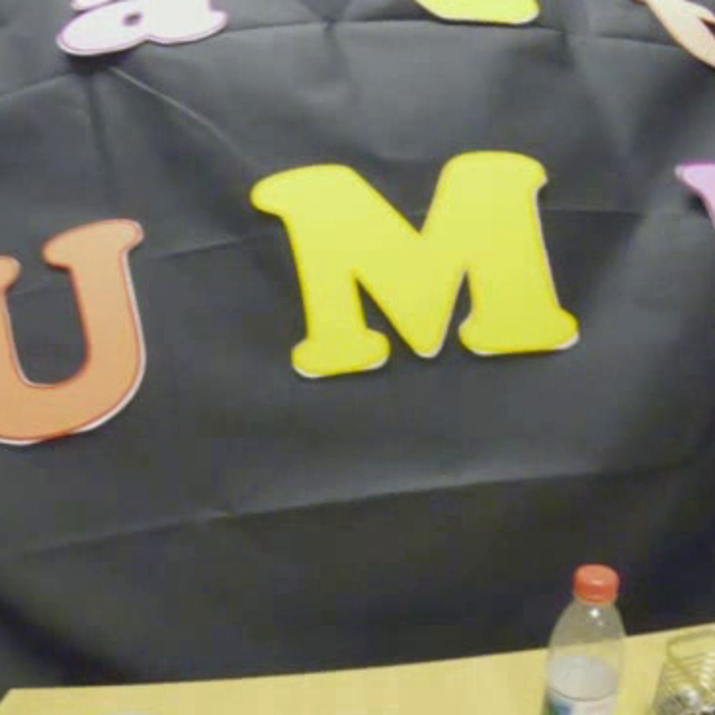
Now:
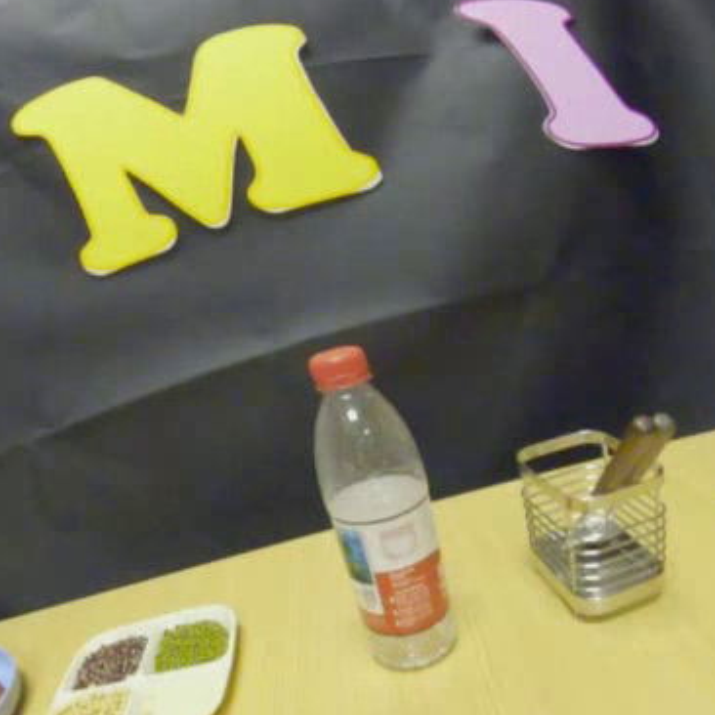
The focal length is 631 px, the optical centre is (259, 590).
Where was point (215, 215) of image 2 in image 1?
[428, 345]
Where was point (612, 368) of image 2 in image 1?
[712, 543]
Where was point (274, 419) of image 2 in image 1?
[441, 548]
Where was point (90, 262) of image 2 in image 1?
[301, 362]
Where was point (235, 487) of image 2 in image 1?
[390, 601]
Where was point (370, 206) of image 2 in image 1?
[561, 364]
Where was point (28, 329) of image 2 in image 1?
[224, 410]
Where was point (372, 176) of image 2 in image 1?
[570, 336]
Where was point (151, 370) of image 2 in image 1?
[340, 479]
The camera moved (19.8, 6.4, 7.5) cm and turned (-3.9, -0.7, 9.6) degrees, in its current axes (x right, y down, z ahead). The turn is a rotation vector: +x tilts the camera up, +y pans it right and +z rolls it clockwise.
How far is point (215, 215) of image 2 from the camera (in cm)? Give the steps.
In image 1: (428, 345)
Lens distortion: too large to triangulate
Depth by eye ≈ 57.1 cm
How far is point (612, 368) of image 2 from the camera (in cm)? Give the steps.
In image 1: (712, 543)
Lens distortion: too large to triangulate
Depth by eye ≈ 63.3 cm
